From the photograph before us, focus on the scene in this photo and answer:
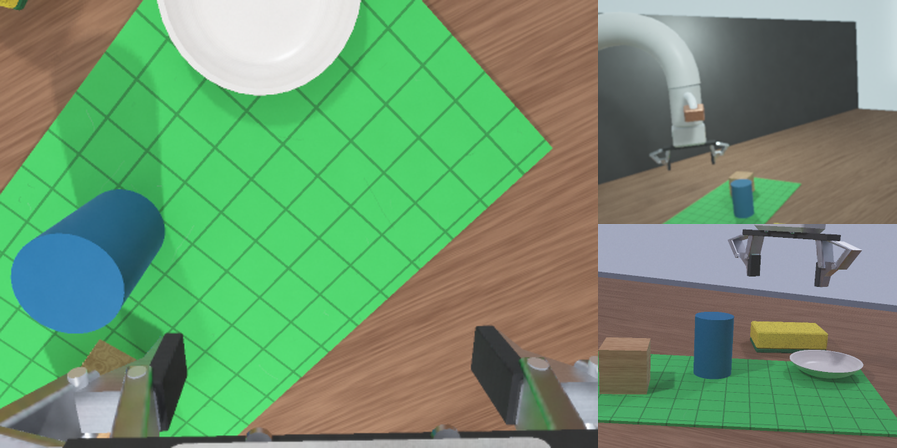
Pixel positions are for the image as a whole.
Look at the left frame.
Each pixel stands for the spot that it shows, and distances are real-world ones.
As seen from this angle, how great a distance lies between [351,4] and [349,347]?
0.20m

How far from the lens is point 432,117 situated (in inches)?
9.43

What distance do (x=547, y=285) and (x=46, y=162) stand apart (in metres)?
0.31

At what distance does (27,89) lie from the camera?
8.89 inches

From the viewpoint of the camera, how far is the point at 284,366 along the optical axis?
0.29m

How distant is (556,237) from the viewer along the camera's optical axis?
0.27m

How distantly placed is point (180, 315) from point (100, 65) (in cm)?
15.0

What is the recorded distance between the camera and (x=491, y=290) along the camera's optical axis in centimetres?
27.9

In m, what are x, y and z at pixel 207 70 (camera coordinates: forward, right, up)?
(0.210, -0.044, 0.074)

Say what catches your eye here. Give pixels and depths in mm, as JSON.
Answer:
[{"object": "cylinder", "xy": [89, 261], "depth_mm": 179}]

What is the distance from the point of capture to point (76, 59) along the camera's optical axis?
223mm

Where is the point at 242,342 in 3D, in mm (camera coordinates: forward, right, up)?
(279, -37, -76)

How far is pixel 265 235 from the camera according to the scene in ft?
0.84

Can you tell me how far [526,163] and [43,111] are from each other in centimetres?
26.7

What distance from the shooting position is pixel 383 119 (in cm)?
23.8
